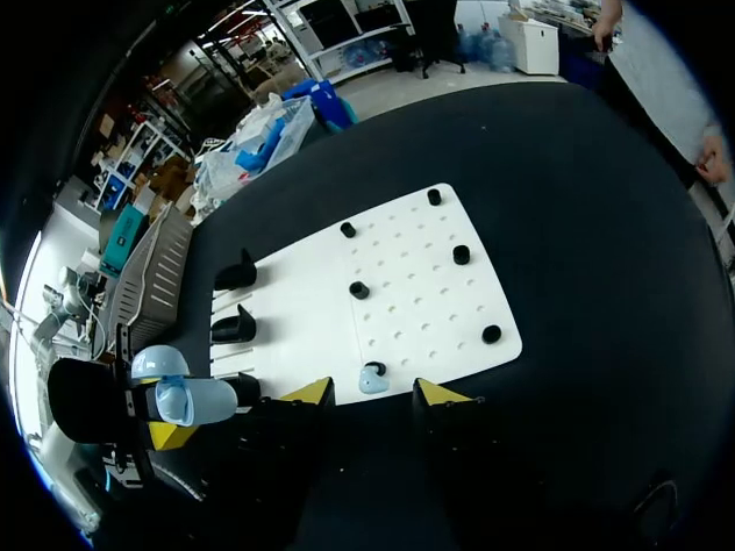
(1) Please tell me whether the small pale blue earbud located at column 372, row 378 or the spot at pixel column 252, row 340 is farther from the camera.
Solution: the spot at pixel column 252, row 340
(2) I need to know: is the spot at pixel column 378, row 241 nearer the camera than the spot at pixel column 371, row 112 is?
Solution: yep
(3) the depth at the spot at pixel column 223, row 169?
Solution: 31.3in
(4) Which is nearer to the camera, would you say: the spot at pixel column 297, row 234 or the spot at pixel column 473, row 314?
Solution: the spot at pixel column 473, row 314
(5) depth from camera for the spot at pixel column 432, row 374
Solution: 5.9in
